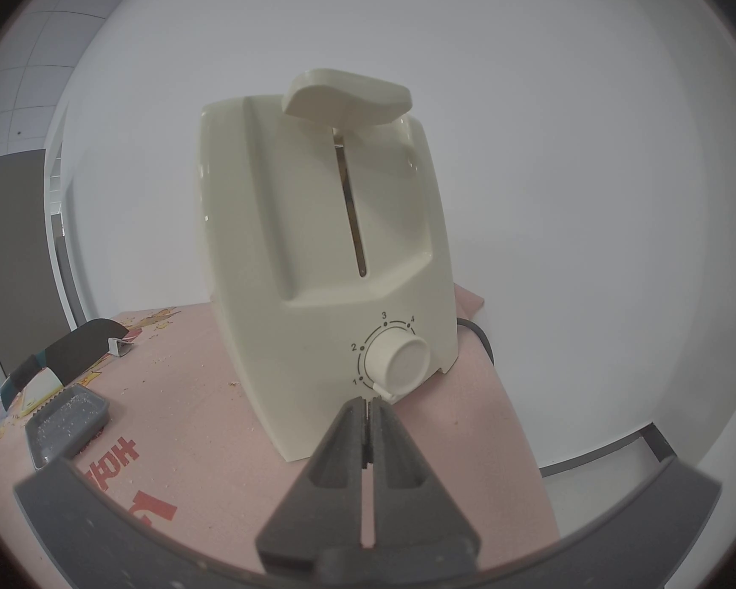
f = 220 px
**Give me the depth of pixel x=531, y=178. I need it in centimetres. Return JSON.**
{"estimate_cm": 26.7}

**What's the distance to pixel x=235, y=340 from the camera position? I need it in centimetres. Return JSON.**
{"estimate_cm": 7.0}

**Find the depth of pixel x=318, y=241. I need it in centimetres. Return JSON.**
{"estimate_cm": 8.2}

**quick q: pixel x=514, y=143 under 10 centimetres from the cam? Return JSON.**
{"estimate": false}

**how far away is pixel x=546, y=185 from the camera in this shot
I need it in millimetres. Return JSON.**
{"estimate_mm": 264}

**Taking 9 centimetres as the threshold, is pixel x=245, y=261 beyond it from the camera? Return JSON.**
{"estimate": false}

